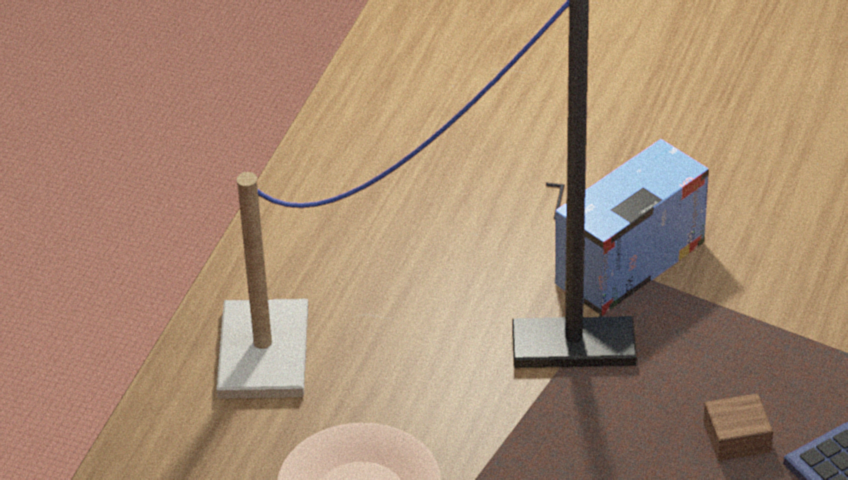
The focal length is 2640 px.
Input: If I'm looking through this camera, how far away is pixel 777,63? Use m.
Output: 2.75 m
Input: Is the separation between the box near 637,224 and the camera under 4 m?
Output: yep
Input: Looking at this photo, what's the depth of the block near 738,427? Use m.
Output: 2.34 m
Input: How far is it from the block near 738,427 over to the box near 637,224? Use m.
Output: 0.23 m
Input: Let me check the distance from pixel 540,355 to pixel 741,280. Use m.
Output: 0.22 m
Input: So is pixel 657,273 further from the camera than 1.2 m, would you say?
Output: yep
